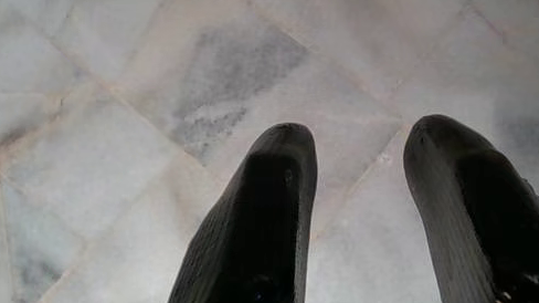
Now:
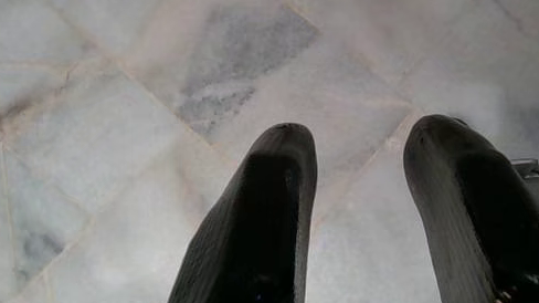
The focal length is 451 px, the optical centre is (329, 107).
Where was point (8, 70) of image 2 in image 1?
[2, 99]
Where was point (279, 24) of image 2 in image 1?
[268, 45]
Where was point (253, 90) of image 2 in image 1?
[244, 110]
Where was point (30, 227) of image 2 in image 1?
[28, 255]
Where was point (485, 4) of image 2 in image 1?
[470, 19]
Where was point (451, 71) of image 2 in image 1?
[439, 85]
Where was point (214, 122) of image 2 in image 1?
[207, 144]
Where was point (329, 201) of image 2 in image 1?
[324, 219]
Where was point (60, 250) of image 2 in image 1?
[58, 277]
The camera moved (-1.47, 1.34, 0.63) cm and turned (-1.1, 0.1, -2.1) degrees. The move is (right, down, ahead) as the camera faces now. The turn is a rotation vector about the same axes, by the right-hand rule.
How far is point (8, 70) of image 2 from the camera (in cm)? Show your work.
In image 1: (2, 99)
Lens distortion: small
Corrected for the turn = (2, 99) rotated by (1.1, -0.1, 2.1) degrees = (1, 78)
Shift in y = 78 - 70 = 8 px, too small to triangulate
Estimated depth ≈ 76.3 cm
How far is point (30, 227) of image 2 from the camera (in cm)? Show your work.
In image 1: (28, 255)
Lens distortion: small
Corrected for the turn = (28, 255) rotated by (1.1, -0.1, 2.1) degrees = (24, 235)
Shift in y = 235 - 227 = 8 px, too small to triangulate
Estimated depth ≈ 74.2 cm
